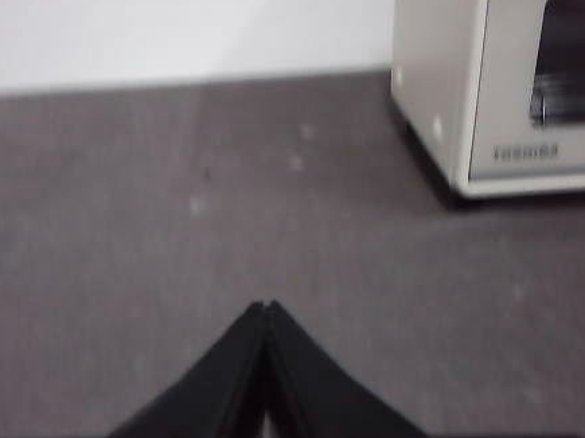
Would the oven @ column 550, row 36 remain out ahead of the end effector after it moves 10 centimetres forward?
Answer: Yes.
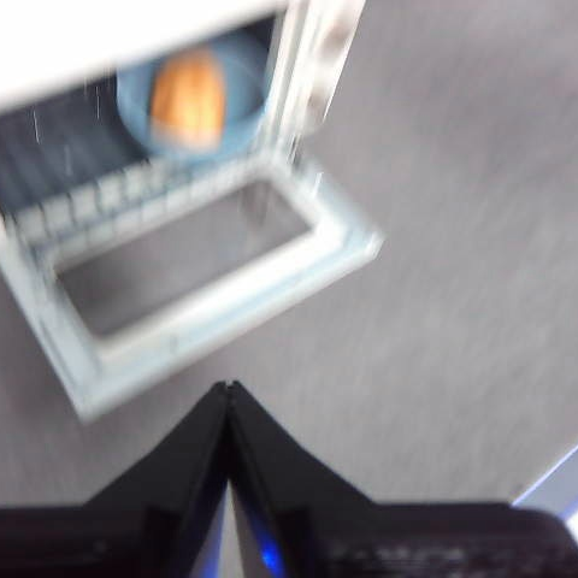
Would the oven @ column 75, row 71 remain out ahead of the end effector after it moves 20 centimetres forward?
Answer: Yes.
